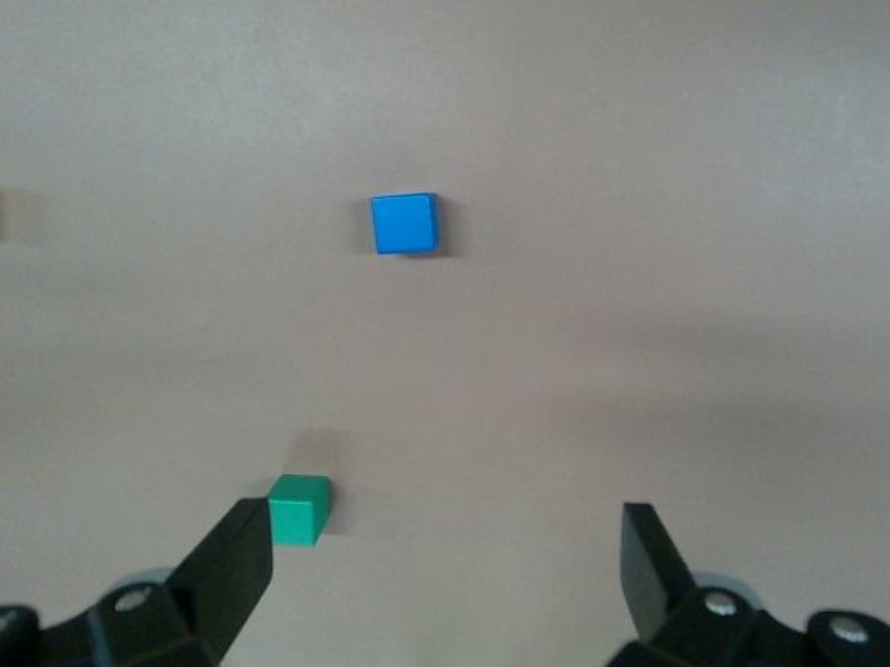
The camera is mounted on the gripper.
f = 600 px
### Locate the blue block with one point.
(407, 225)

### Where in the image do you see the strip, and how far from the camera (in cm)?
The camera can't see the strip from here.

